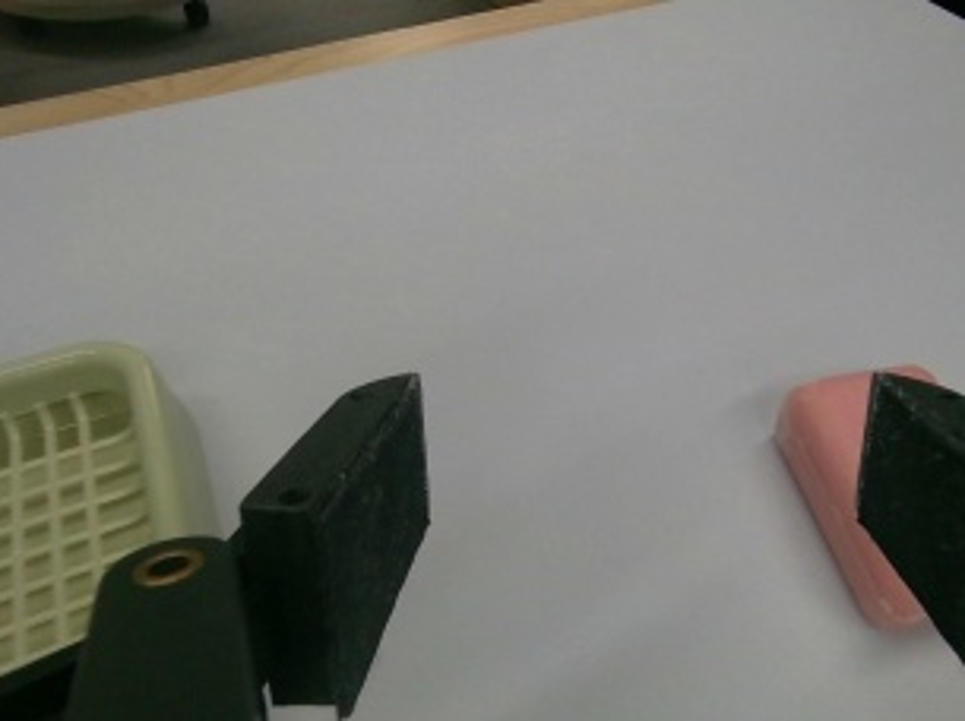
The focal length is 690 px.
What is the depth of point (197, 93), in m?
0.374
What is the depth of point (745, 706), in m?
0.183
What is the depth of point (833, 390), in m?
0.219
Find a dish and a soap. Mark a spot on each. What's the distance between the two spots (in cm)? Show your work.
Dish: pixel (14, 510), depth ≈ 18.7 cm
Soap: pixel (833, 475), depth ≈ 20.3 cm
Offset across the image ≈ 23.0 cm
Depth offset = 20.3 − 18.7 = 1.6 cm
Straight-line distance = √(offset across the image² + depth offset²) = √(23.0² + 1.6²) = 23.1 cm
